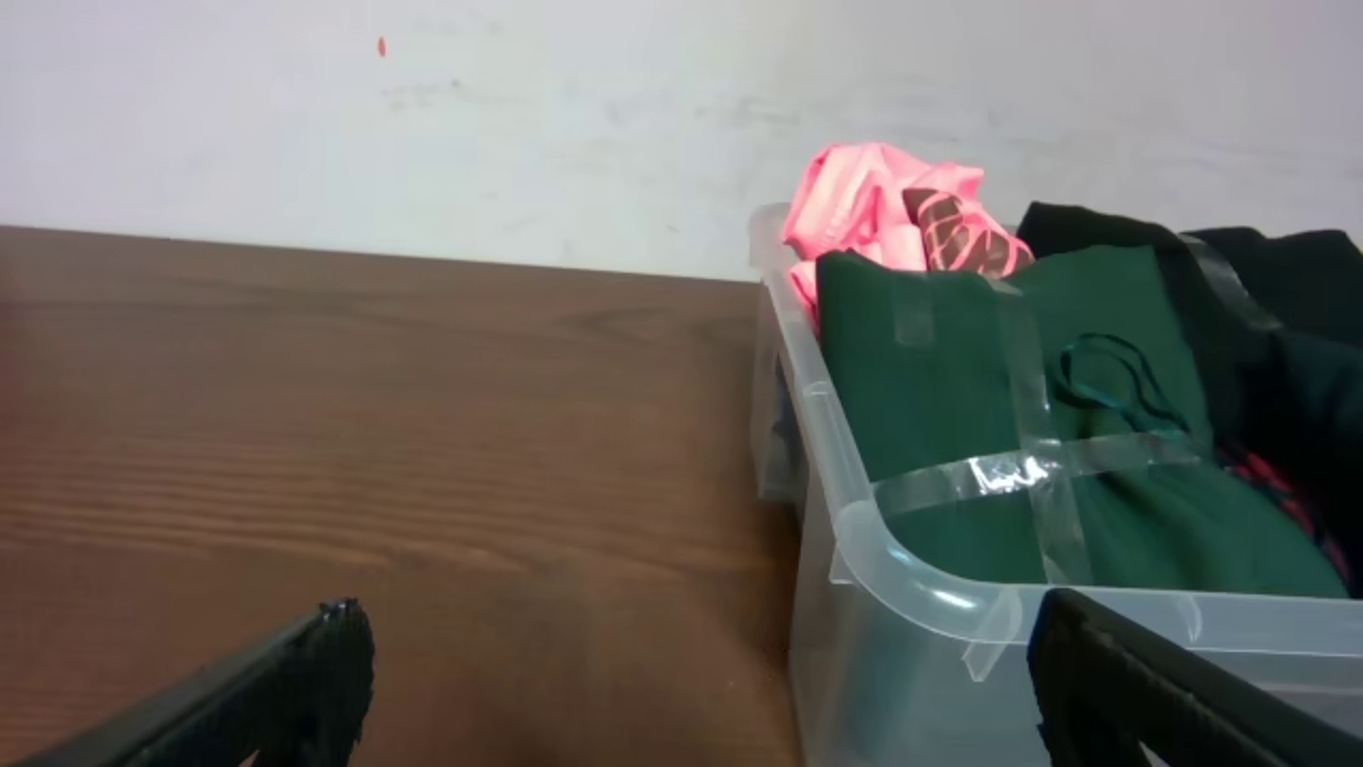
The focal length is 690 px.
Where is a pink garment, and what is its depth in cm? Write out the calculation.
Position in the image: (887, 205)
Edges: (782, 236), (977, 199)
Span in pixels = sqrt((977 - 782)^2 + (236 - 199)^2) = 198 px
Actual span: about 9.9 cm
Depth = focal length * actual span / span in pixels = 690 * 9.9 / 198 = 34.5 cm
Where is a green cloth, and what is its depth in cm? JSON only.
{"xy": [1185, 531], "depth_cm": 19.3}
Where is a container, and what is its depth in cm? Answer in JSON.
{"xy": [910, 682], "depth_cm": 18.1}
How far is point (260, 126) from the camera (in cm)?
54.5
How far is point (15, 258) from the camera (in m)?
0.530
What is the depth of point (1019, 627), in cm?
8.6
